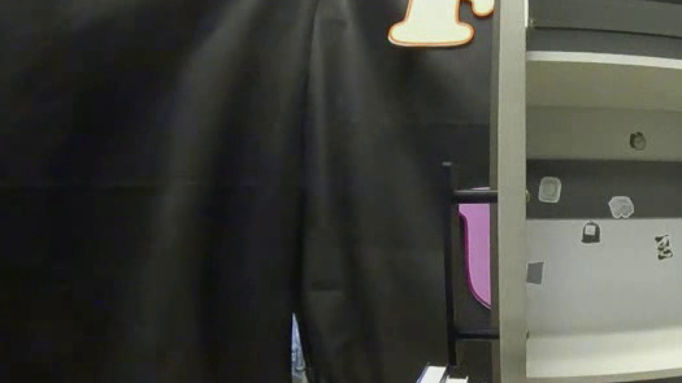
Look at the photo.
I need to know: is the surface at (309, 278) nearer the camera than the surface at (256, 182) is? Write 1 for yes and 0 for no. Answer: 0
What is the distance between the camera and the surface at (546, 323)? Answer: It's roughly 0.617 meters from the lens.
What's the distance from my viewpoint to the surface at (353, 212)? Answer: About 0.829 meters.
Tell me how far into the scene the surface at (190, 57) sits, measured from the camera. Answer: The surface at (190, 57) sits about 0.543 meters away.
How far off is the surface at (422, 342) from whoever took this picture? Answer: That's 0.795 meters.
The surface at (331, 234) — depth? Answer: Somewhere near 0.822 meters.
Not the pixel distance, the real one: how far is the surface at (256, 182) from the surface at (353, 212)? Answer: Estimated: 0.223 meters.
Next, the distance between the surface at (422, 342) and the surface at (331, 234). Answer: ~0.308 meters
